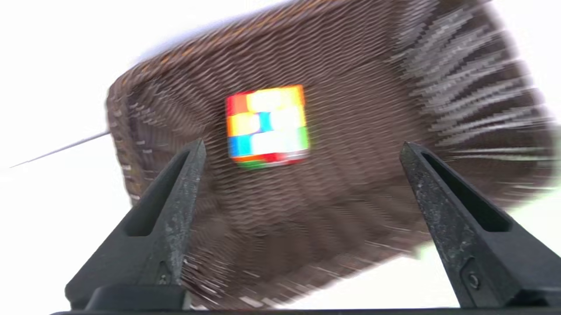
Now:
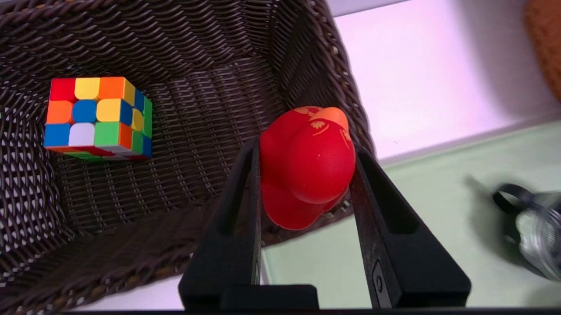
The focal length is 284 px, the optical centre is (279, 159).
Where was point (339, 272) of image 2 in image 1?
hidden
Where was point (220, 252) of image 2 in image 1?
on the gripper
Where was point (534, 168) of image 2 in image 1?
out of view
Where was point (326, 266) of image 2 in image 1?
hidden
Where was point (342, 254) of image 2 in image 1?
hidden
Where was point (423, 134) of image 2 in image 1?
hidden
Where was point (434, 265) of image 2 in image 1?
on the gripper
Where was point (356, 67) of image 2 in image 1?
hidden
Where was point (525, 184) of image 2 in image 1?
out of view
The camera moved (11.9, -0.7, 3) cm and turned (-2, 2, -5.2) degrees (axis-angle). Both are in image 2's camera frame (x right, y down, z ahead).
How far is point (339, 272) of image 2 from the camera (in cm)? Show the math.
Same point in image 1: hidden, so can't triangulate
Depth: about 26.0 cm
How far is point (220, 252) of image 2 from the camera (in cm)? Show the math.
Same point in image 1: it moves with the camera, so can't triangulate
Depth: about 6.8 cm
